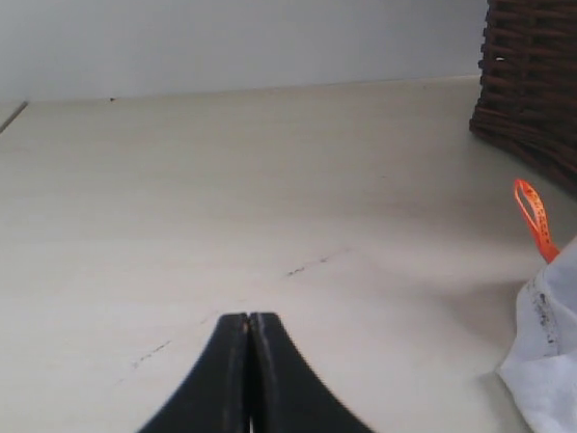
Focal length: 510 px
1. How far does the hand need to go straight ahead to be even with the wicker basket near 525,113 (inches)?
13.9 in.
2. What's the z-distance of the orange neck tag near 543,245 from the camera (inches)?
13.0 in.
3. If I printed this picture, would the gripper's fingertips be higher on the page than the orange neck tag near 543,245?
No.
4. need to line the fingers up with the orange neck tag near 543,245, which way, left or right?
Right.
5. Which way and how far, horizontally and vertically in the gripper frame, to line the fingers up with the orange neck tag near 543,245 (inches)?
7.5 in to the right, 2.5 in down.
